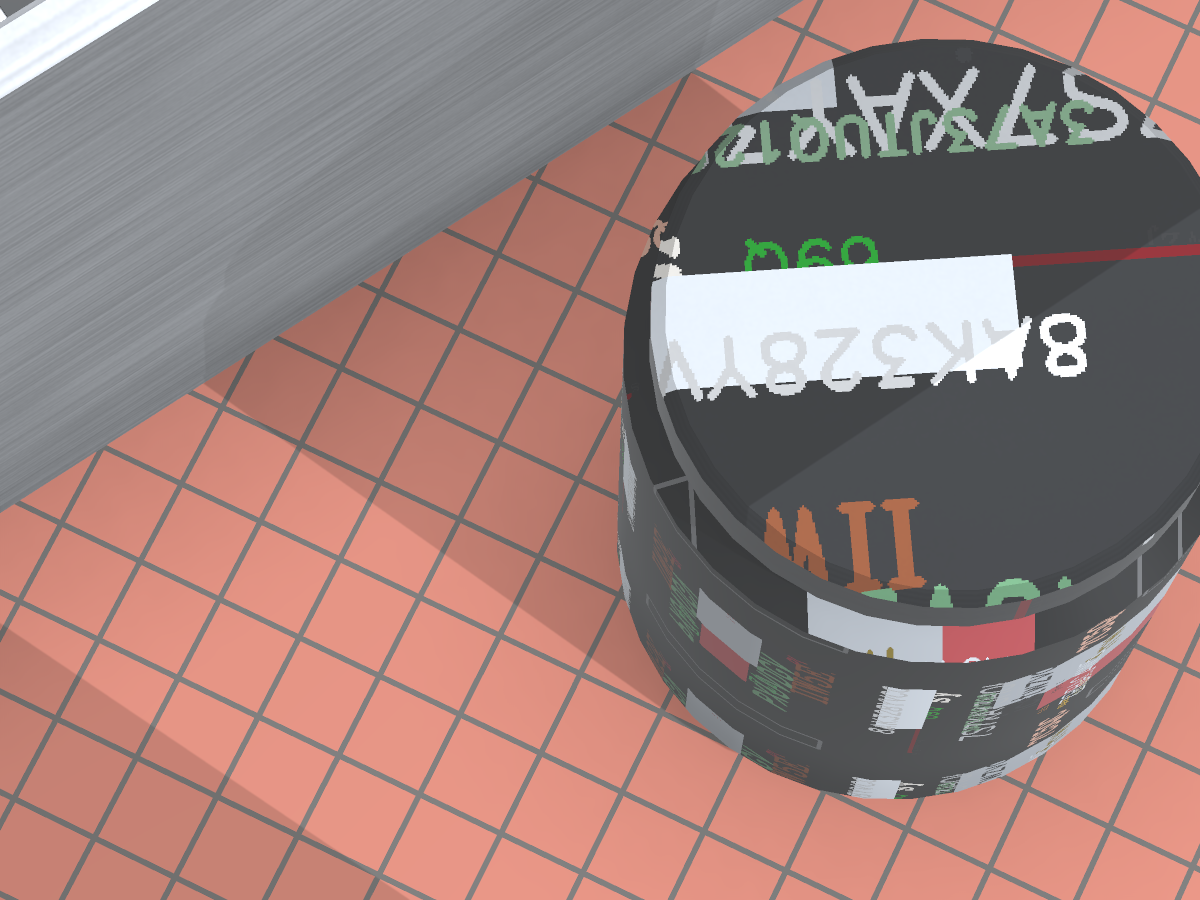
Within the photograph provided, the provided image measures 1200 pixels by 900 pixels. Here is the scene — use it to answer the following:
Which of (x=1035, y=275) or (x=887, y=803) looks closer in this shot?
(x=1035, y=275)

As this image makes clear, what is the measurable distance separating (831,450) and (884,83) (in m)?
0.054

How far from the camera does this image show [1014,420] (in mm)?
565

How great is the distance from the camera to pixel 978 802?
2.234 feet

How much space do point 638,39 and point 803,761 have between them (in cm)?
11.9

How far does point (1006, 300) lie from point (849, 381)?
2.5cm

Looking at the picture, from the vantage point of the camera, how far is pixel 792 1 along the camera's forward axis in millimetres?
713

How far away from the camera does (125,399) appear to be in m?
0.672

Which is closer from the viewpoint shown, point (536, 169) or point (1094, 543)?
point (1094, 543)

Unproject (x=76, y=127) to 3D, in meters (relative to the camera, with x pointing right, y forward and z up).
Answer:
(-0.066, 0.518, 0.040)

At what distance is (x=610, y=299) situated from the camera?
70.4 cm

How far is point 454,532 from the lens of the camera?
693 mm

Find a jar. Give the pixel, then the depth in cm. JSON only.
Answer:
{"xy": [912, 415], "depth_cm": 56.5}

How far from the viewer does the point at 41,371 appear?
62.0cm

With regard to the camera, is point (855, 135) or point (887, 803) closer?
point (855, 135)

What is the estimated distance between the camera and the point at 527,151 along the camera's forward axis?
689 mm

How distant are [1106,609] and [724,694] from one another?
8.6cm

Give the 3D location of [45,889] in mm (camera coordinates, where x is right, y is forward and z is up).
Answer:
(-91, 676, -72)
